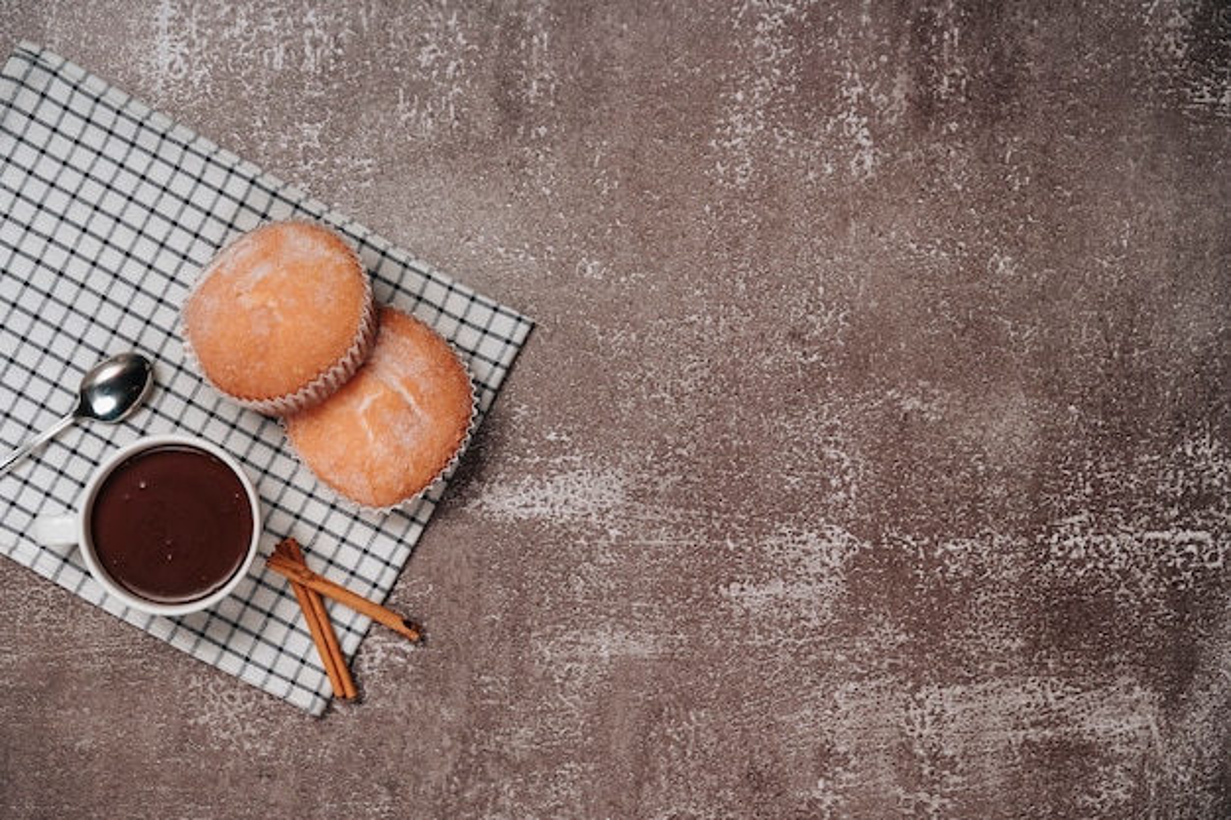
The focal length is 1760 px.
distance camera to the cup rim at pixel (101,480): 728 millimetres
camera depth of the white ceramic cup at pixel (164,522): 734 millimetres
point (6,244) camera distance: 766 millimetres
spatial distance the paper cupcake liner at pixel (321,378) to the cup rim at pixel (101,480): 102 millimetres
the cinnamon stick at pixel (319,626) depth from viewpoint: 773 millimetres
the second muffin at pixel (390,417) / the cinnamon stick at pixel (319,626) distance: 107 millimetres
